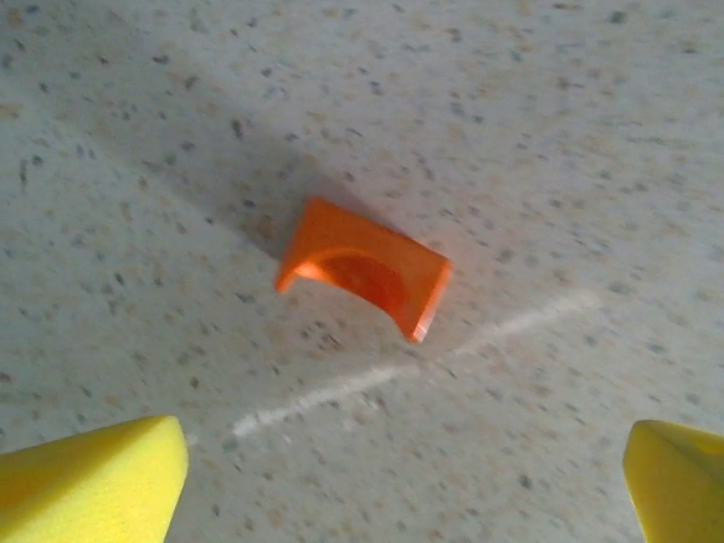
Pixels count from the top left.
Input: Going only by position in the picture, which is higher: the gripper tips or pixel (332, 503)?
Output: The gripper tips
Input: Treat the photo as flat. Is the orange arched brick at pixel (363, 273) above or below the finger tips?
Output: Above
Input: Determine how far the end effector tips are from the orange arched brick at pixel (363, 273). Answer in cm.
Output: Around 4.5 cm
